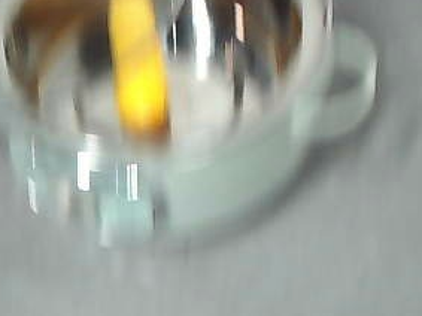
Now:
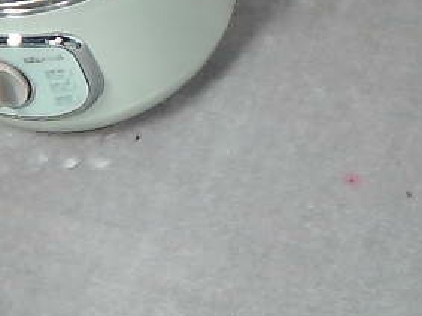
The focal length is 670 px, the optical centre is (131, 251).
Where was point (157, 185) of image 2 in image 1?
[202, 308]
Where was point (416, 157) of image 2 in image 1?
out of view
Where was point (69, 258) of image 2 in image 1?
out of view
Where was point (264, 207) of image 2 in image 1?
out of view
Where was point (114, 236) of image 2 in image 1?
out of view
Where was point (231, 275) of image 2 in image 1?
out of view
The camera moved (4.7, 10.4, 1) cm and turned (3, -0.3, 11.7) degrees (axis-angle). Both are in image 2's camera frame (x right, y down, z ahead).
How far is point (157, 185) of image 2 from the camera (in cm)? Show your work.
In image 1: (202, 308)
Lens distortion: small
With the camera's turn undone = (202, 308) rotated by (-3, 0.3, -11.7) degrees = (220, 327)
Disparity in y = 327 - 185 = 142 px
Pixels from centre = 327 - 251 = 76 px
Depth = (focal length · move down - pixels from centre · move ahead) / disparity = (670 · 10.4 - 76 · 1) / 142 = (6968 - 76) / 142 = 6892 / 142 = 48.5 cm
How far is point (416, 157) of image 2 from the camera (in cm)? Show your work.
In image 1: out of view, so can't triangulate
Estimated depth ≈ 45.5 cm
